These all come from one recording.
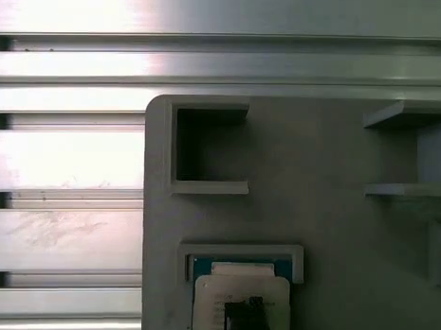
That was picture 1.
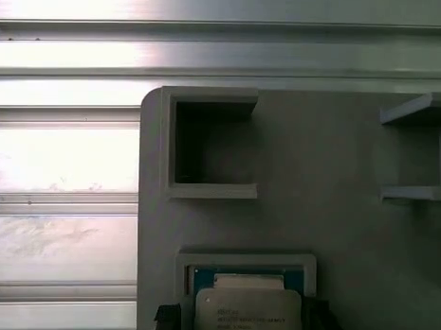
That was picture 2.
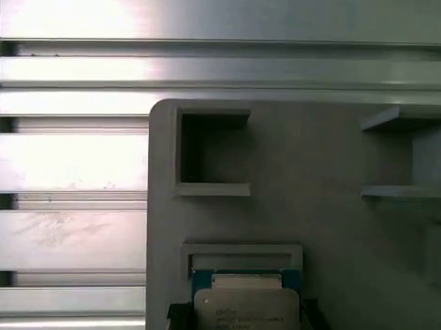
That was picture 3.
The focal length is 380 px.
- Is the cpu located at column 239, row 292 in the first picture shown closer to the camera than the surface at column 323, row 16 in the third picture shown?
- yes
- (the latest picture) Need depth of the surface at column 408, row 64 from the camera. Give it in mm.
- 202 millimeters
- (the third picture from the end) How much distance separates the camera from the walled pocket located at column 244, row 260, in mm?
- 171 millimeters
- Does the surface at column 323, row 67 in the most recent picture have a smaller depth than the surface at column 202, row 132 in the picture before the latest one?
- no
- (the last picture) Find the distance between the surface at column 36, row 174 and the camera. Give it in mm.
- 194 millimeters
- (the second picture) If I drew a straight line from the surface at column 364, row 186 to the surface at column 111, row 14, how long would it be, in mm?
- 140 millimeters
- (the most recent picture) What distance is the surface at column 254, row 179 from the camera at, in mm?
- 190 millimeters
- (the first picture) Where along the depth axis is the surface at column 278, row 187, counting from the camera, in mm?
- 184 millimeters
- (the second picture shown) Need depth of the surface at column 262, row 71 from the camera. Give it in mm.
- 177 millimeters
